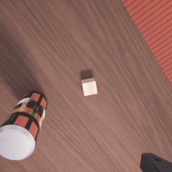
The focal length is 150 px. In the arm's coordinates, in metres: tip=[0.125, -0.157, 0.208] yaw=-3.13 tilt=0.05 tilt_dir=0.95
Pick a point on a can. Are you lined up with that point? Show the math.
Can: at (21, 127)
Where the gripper would land: (65, 78)
Error right in the image ≈ -0.052 m
Error up in the image ≈ -0.027 m
Image right, in the arm's axes = (cos(yaw), sin(yaw)) = (cos(-3.13), sin(-3.13)) = (-1.000, -0.012)
Image up, in the arm's axes = (-sin(yaw), cos(yaw)) = (0.012, -1.000)
Move = error right × image right + error up × image up = -0.052 × (-1.000, -0.012) + (-0.027) × (0.012, -1.000) = (0.052, 0.028) m
Target = tip + move = (0.125, -0.157) + (0.052, 0.028) = (0.177, -0.129) m
Distance to move = √(0.052² + 0.028²) = 0.059 m
Lined up (within 0.02 m)? 0.059 ≥ 0.02, so no
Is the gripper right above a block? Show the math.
Block: at (89, 86)
Where the gripper would land: (65, 78)
Error right in the image ≈ 0.044 m
Error up in the image ≈ -0.009 m
Image right, in the arm's axes = (cos(yaw), sin(yaw)) = (cos(-3.13), sin(-3.13)) = (-1.000, -0.012)
Image up, in the arm's axes = (-sin(yaw), cos(yaw)) = (0.012, -1.000)
Move = error right × image right + error up × image up = 0.044 × (-1.000, -0.012) + (-0.009) × (0.012, -1.000) = (-0.044, 0.008) m
Target = tip + move = (0.125, -0.157) + (-0.044, 0.008) = (0.081, -0.149) m
Distance to move = √((-0.044)² + 0.008²) = 0.045 m
Lined up (within 0.02 m)? 0.045 ≥ 0.02, so no
